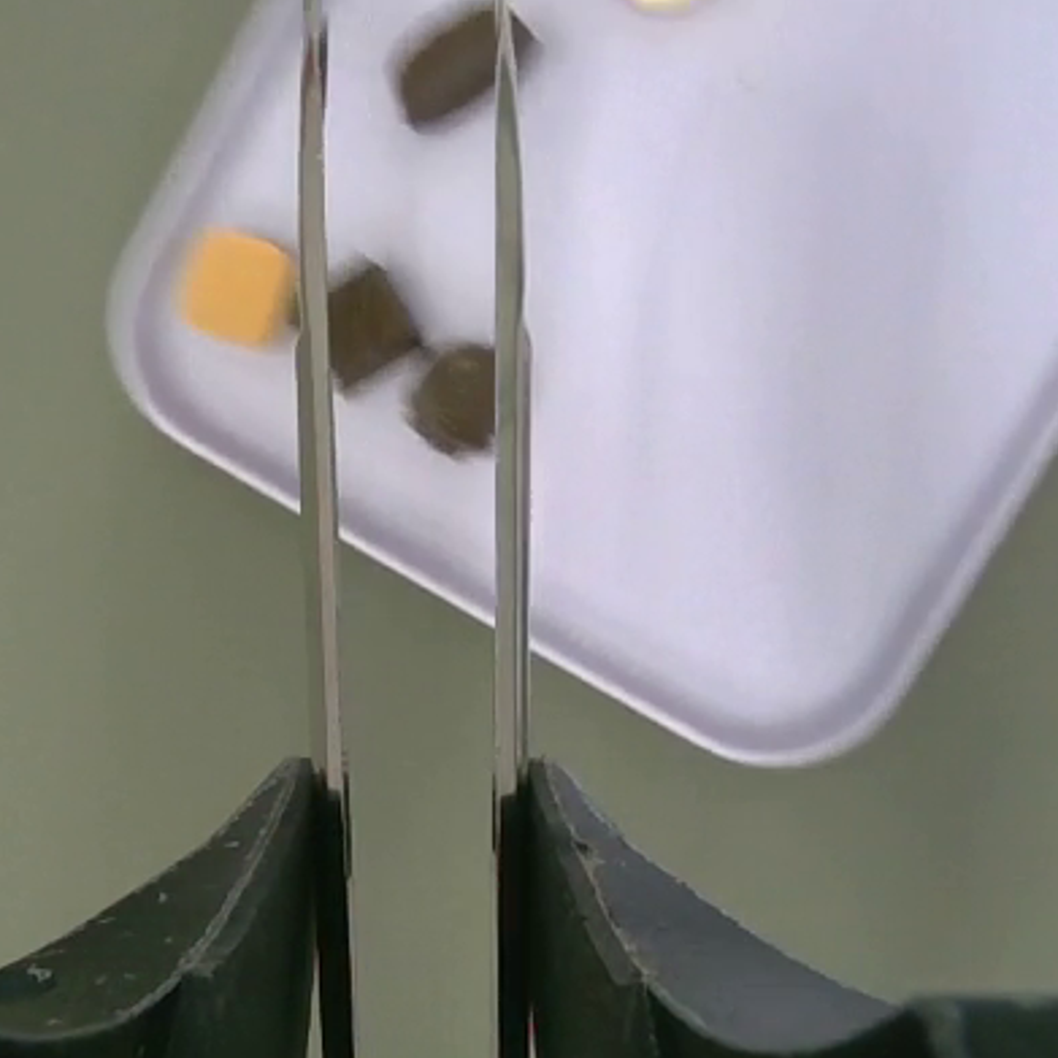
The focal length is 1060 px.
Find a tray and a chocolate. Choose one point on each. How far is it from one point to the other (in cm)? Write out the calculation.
Tray: at (859, 223), depth ≈ 26.4 cm
Chocolate: at (455, 396), depth ≈ 26.6 cm
Difference across the image ≈ 11.0 cm
Depth difference = 26.6 − 26.4 = 0.2 cm
Straight-line distance = √(difference across the image² + depth difference²) = √(11.0² + 0.2²) = 11.0 cm
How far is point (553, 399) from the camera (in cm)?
27.4
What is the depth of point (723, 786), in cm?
27.6
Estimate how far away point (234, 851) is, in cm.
10.6
